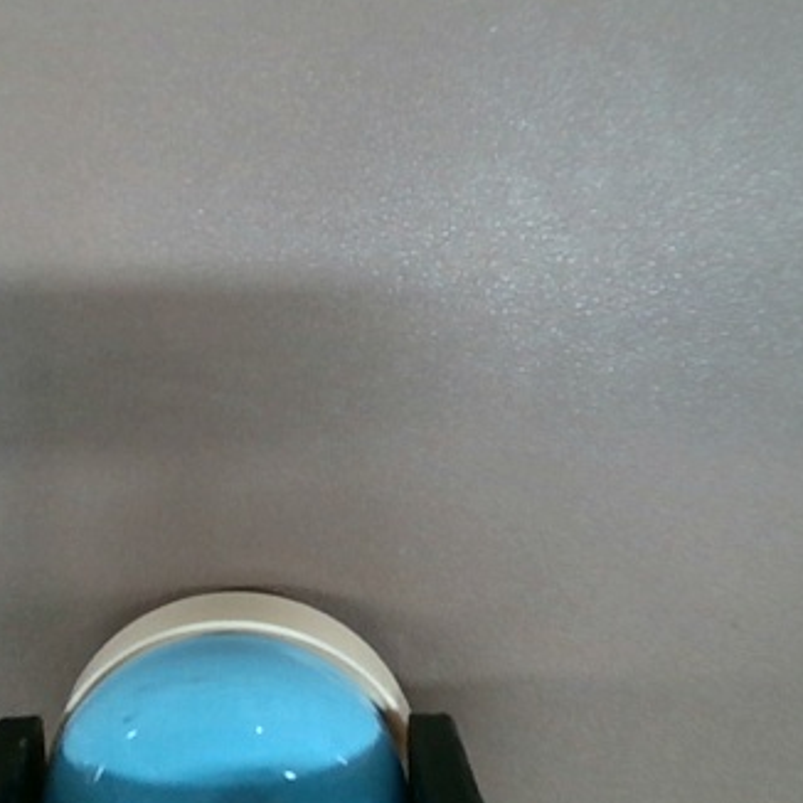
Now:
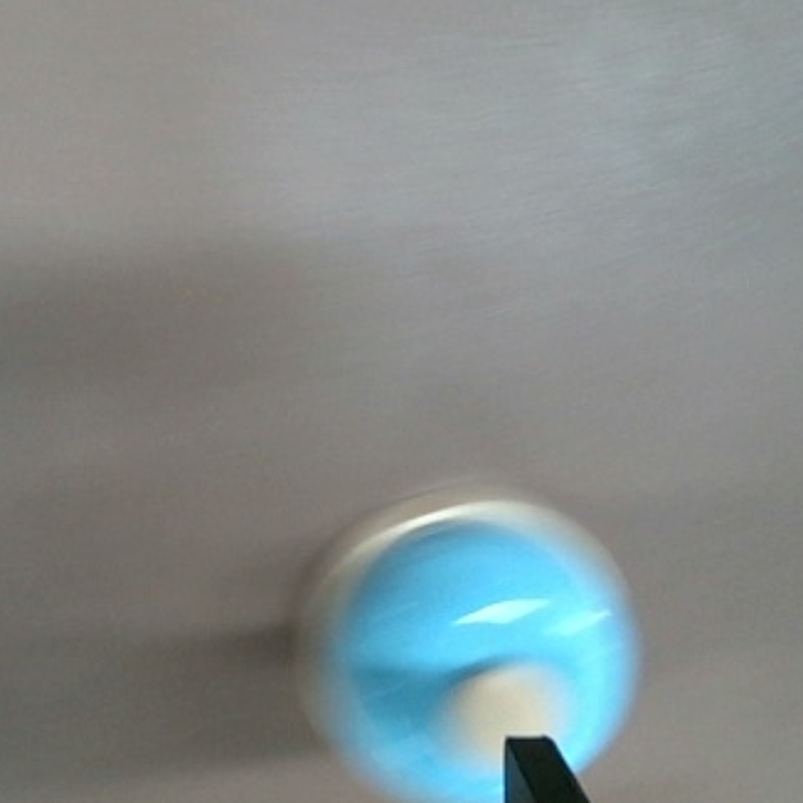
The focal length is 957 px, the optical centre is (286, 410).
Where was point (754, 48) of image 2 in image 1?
[688, 83]
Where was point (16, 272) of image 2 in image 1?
out of view
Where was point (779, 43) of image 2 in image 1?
[718, 82]
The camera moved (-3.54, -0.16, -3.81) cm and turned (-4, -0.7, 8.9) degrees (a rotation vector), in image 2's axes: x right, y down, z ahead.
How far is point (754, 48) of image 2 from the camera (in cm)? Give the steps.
Same point in image 1: (688, 83)
Lens distortion: small
Without the rotation = (688, 83) rotated by (4, 0.7, -8.9) degrees = (651, -57)
Shift in y = -57 − 48 = -105 px
Pixels from centre = -57 − 410 = -467 px
Depth = (focal length × move down − pixels from centre × move ahead) / shift = (957 × (-0.16) − (-467) × (-3.81)) / (-105) = (-153.12 − 1779.27) / (-105) = -1932.39 / (-105) = 18.4 cm
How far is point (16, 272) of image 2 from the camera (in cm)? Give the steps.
Same point in image 1: out of view, so can't triangulate
Depth ≈ 19.7 cm
